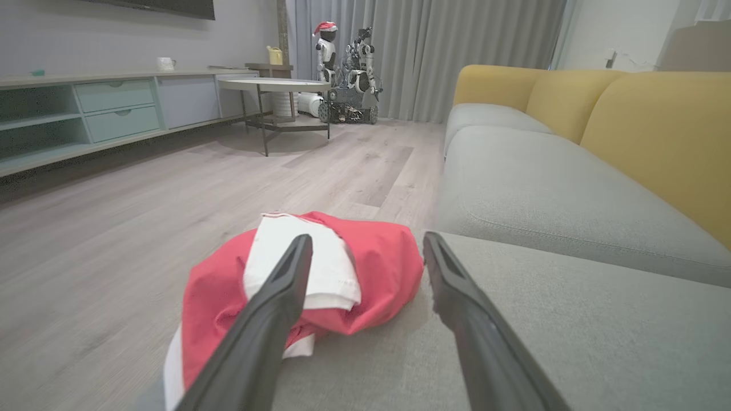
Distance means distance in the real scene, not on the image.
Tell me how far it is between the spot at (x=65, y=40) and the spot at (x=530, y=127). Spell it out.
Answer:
Two hundred sixty-three centimetres
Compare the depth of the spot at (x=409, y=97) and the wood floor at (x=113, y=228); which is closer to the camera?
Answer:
The wood floor at (x=113, y=228)
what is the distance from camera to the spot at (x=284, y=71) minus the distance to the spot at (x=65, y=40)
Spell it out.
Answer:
One hundred thirty-five centimetres
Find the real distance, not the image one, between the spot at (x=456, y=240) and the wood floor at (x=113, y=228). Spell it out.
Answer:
One hundred twenty-eight centimetres
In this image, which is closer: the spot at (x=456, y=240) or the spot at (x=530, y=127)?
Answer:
The spot at (x=456, y=240)
